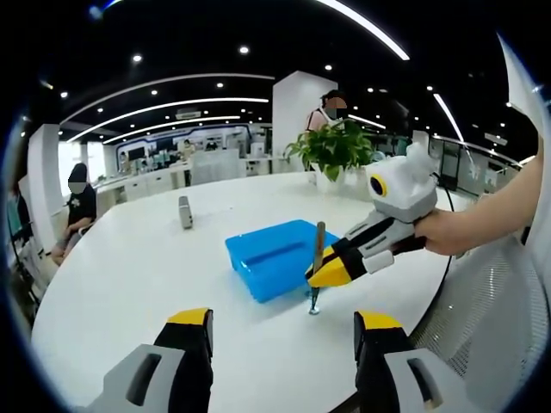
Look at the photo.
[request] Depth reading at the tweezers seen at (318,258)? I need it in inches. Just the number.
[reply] 7.9
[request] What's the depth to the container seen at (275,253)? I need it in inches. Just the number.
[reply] 13.7
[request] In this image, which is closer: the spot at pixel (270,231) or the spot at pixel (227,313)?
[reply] spot at pixel (227,313)
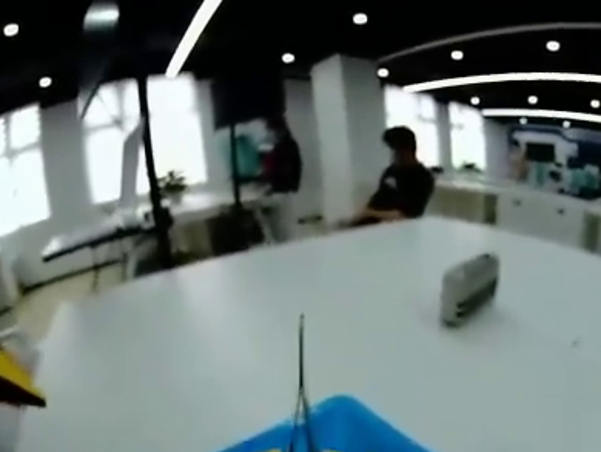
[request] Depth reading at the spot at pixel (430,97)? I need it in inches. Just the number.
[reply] 204.1
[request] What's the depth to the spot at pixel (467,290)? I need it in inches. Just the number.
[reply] 13.9
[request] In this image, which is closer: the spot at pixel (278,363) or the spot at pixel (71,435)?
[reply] spot at pixel (71,435)
